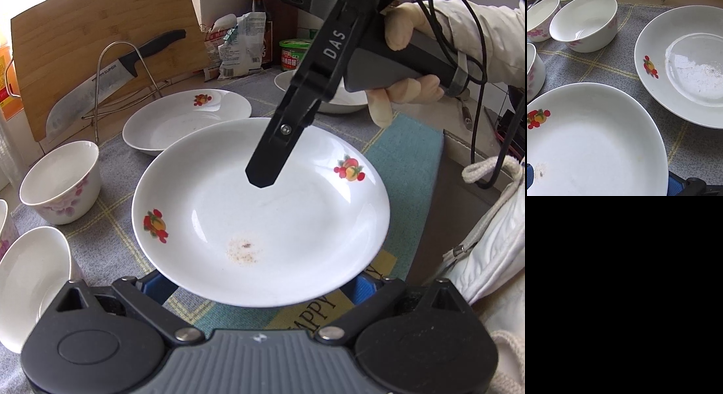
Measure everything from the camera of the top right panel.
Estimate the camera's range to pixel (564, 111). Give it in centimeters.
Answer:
16.2cm or so.
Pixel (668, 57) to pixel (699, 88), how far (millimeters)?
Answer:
About 58mm.
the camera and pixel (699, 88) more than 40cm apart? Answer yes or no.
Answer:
No.
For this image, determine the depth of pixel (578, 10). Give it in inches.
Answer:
It's 11.6in away.
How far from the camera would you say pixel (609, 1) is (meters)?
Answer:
Pixel (609, 1) sits about 0.266m away.
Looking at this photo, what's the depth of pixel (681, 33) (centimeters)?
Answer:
Approximately 23.6cm.
